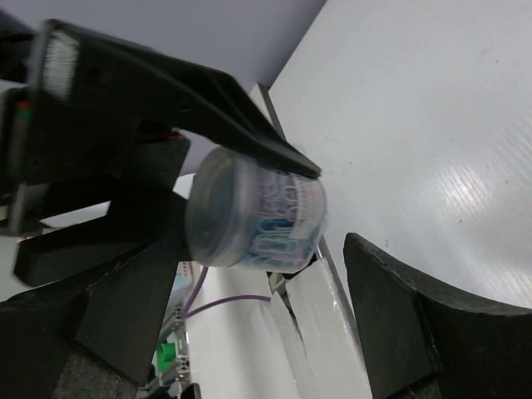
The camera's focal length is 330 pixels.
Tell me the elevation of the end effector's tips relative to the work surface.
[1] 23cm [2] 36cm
1
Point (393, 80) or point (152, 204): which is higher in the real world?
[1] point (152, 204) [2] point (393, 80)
1
